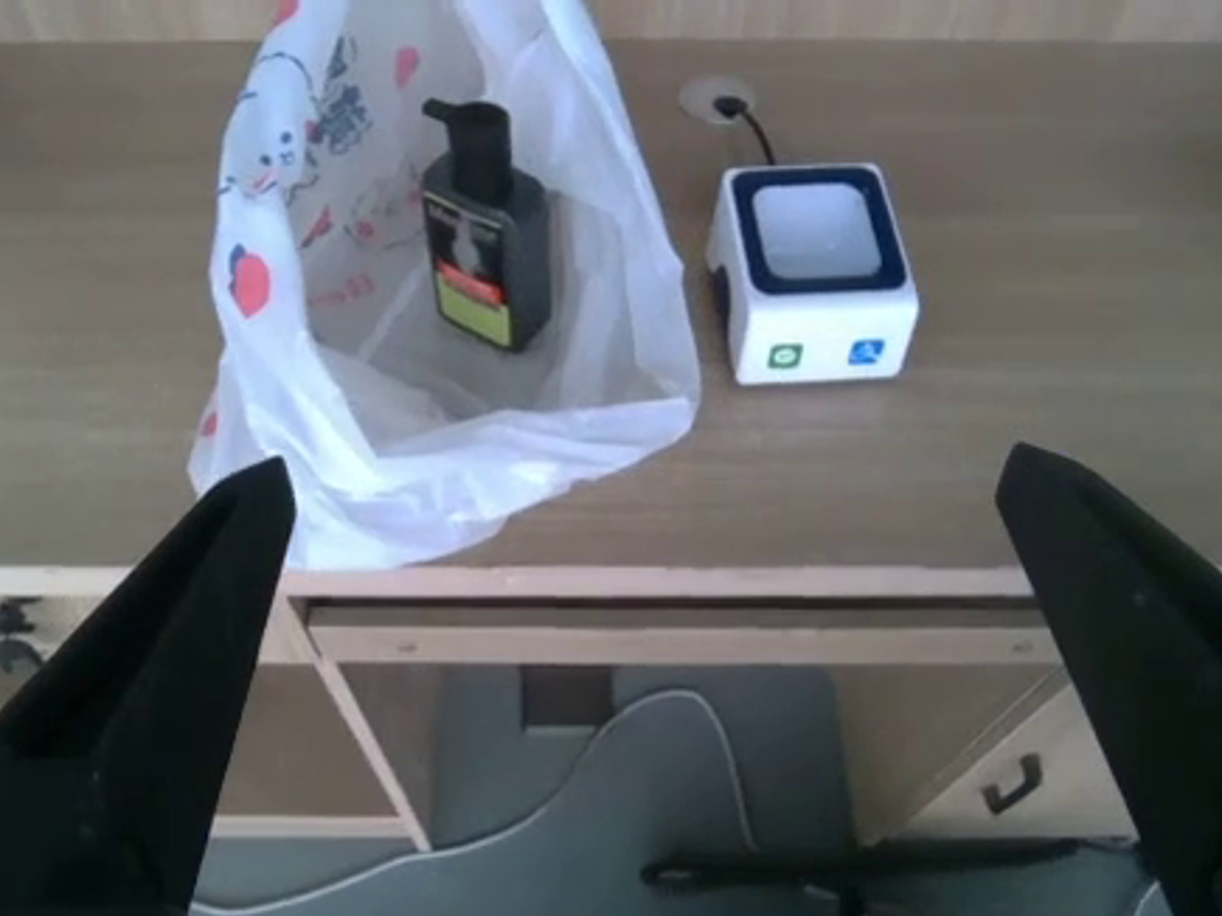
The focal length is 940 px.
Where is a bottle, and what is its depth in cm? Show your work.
Location: (484, 198)
Edges: (476, 101), (497, 347)
Size in the image = sqrt((497 - 476)**2 + (347 - 101)**2) = 247 px
Real size ~ 13.4 cm
Distance from the camera = focal length * real size / size in the image = 940 * 13.4 / 247 = 51.0 cm
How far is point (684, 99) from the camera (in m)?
0.69
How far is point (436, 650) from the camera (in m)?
0.59
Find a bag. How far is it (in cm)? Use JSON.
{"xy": [434, 448], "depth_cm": 38.3}
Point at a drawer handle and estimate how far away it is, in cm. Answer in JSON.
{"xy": [1001, 802], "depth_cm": 80.4}
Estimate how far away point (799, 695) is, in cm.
118.9
